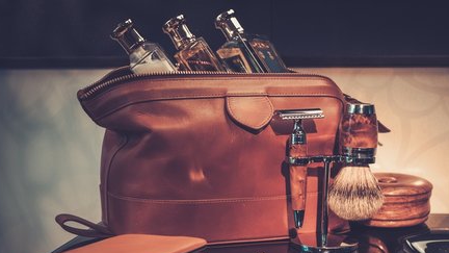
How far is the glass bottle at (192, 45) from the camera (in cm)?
77.0
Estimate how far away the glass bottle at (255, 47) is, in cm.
77.9
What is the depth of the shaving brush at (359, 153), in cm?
67.6
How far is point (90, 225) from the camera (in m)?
0.74
